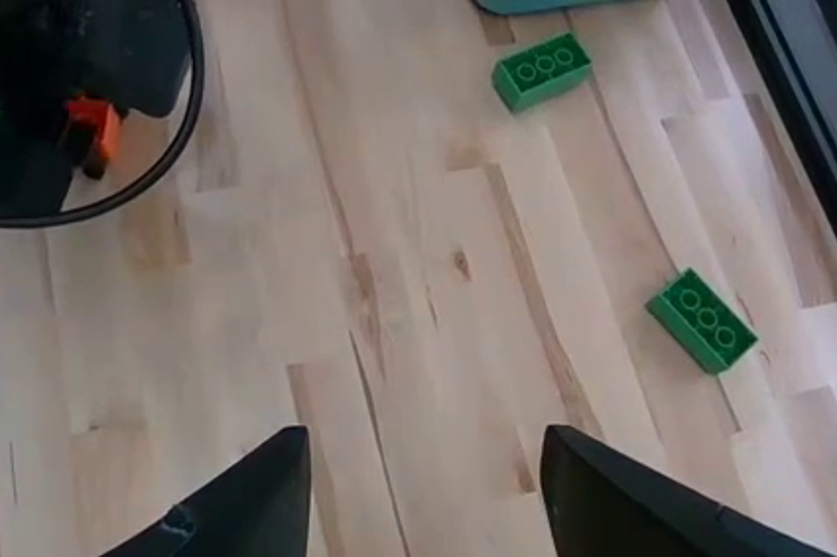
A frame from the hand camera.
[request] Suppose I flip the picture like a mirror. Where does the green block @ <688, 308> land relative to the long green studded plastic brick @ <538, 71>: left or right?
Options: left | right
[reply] left
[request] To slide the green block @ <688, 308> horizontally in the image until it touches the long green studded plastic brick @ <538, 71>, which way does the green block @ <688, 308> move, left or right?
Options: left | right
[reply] left
